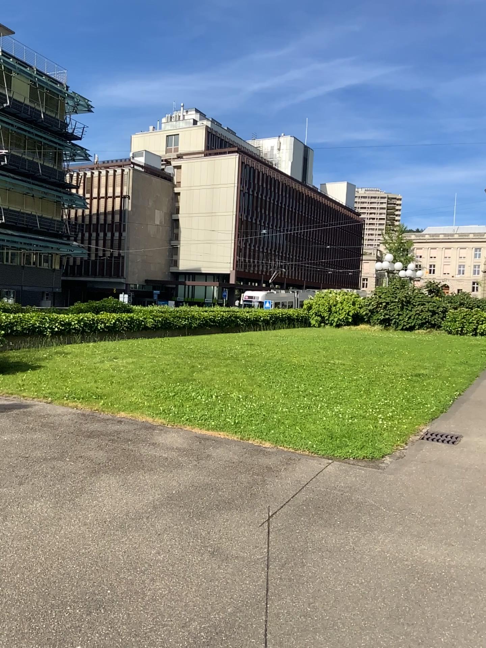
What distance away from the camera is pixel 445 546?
129 inches

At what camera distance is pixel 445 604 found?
2658 mm

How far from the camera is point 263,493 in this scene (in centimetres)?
402

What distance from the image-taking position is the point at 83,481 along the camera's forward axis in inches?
163

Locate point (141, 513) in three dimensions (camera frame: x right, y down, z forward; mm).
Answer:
(-667, 1311, 3586)

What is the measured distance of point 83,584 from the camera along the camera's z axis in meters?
2.71

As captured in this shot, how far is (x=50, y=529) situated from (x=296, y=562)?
1.49 metres

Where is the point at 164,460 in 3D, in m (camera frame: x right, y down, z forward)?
(-0.69, 1.27, 4.77)

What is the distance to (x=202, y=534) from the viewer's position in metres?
3.33

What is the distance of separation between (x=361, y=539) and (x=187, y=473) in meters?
1.63

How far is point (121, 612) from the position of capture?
8.20ft

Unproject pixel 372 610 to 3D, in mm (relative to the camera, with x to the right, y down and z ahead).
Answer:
(630, 1419, 2609)

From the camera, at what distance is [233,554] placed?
3.08m

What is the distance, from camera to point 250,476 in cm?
442
